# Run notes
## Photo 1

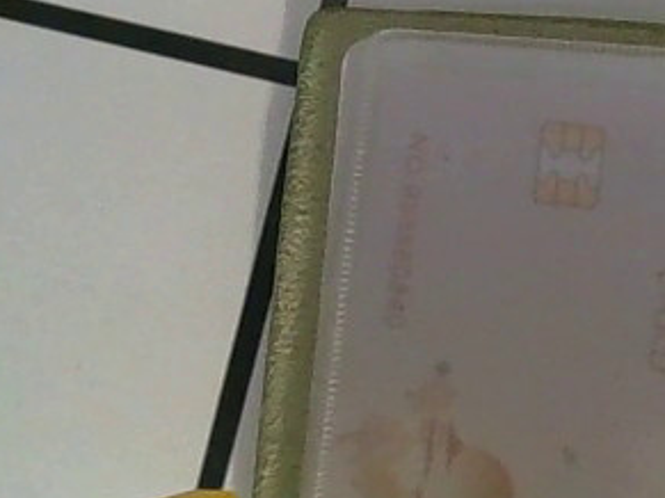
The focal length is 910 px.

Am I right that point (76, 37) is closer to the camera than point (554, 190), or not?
Nope

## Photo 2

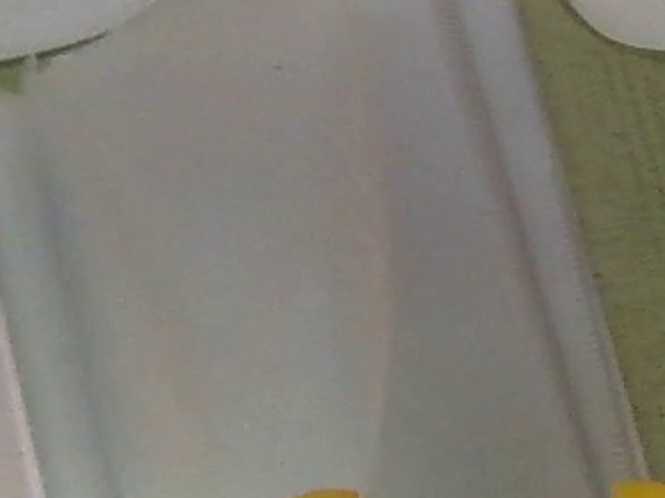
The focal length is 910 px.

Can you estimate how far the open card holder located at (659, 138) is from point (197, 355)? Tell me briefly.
It comes to 7.8 centimeters.

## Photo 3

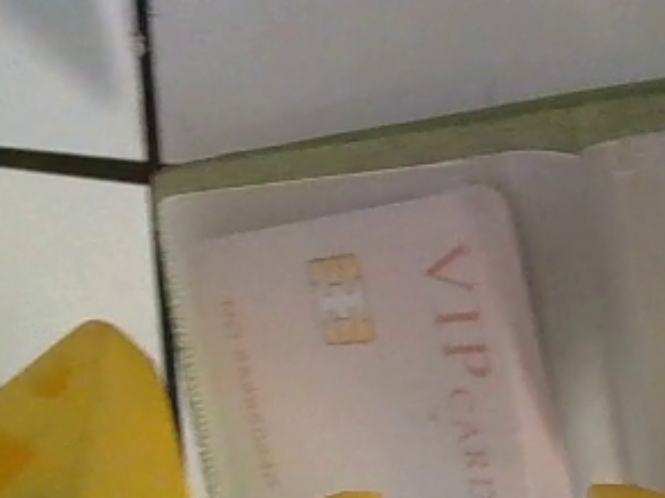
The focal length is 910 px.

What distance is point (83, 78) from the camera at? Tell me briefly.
I'd estimate 15.7 centimeters.

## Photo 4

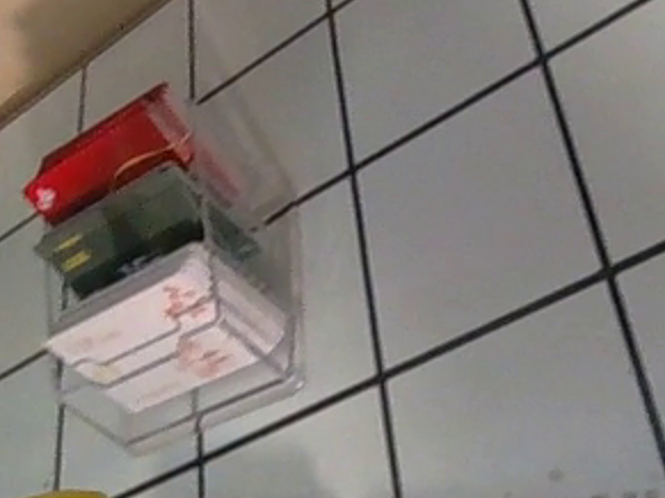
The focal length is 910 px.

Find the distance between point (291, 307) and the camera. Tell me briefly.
Its depth is about 38.7 centimeters.

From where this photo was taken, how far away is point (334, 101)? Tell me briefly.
The camera is 42.9 centimeters from point (334, 101).

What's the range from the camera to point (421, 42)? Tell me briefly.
I'd say 40.4 centimeters.

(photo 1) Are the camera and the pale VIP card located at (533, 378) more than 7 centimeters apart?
Yep

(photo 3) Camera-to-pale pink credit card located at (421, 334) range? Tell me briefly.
About 11.8 centimeters.

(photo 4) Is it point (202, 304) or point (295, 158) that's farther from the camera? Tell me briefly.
Point (295, 158) is farther.

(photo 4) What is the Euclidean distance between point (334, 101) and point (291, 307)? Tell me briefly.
Roughly 10.4 centimeters.

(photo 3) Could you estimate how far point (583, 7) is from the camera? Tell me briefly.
Roughly 9.6 centimeters.

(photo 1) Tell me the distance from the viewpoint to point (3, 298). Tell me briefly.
Around 14.8 centimeters.

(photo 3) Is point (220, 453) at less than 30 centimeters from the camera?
Yep

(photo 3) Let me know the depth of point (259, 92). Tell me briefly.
Approximately 13.1 centimeters.

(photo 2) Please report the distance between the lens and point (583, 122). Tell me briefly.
12.9 centimeters or so.

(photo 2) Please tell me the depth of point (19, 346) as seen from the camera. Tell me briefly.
Close to 15.2 centimeters.

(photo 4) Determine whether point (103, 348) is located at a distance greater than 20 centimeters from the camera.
Yep

